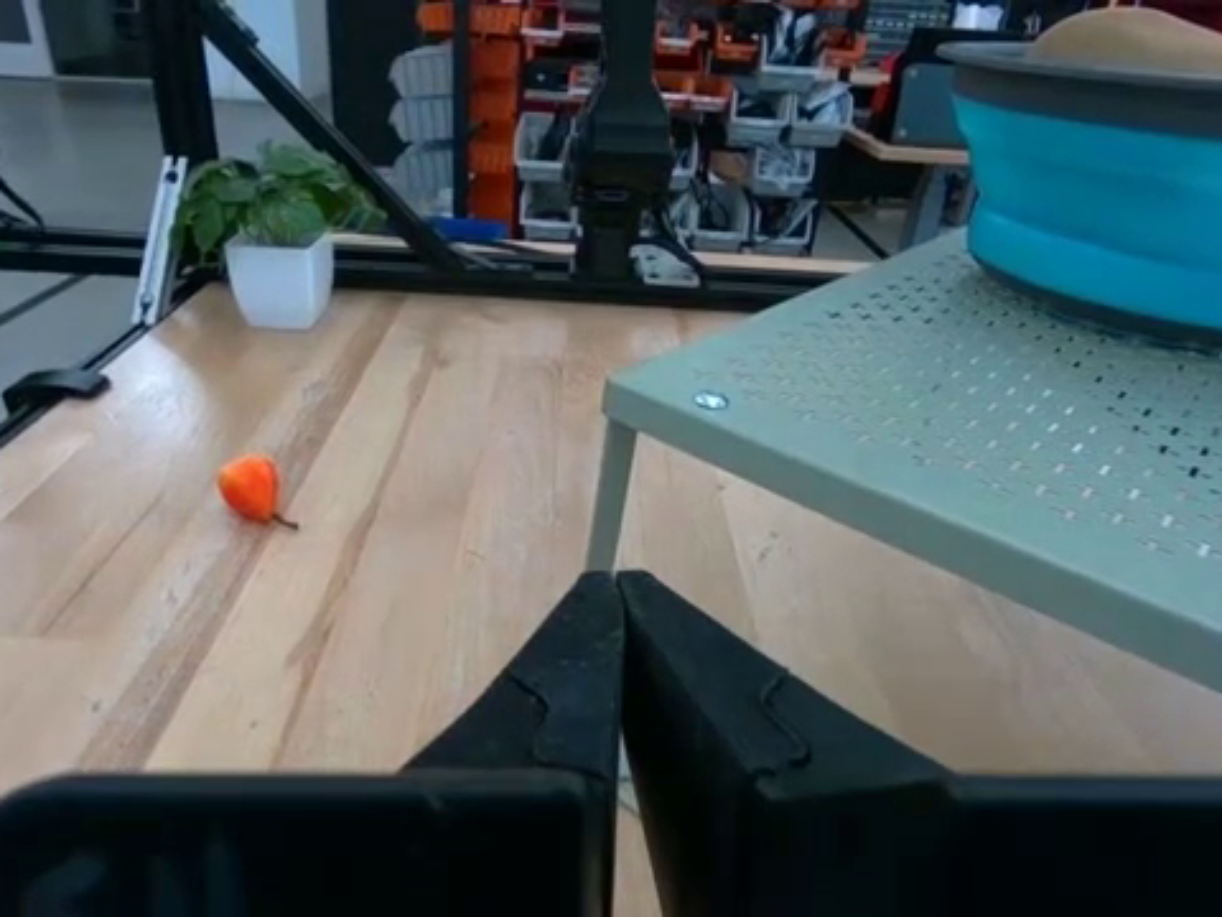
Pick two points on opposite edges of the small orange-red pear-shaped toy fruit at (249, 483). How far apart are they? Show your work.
Real span: about 3.4 cm
Edges: (240, 457), (261, 519)
Apparent span = sqrt((261 - 240)^2 + (519 - 457)^2) = 65 px
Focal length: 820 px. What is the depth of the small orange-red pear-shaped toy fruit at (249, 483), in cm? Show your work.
Distance = focal length * real span / apparent span = 820 * 3.4 / 65 = 42.9 cm
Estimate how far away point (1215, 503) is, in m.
0.18
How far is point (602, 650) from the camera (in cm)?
7.9
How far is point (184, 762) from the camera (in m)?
0.29
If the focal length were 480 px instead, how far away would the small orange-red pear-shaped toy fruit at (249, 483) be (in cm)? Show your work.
Distance = focal length * real span / apparent span = 480 * 3.4 / 65 = 25.1 cm
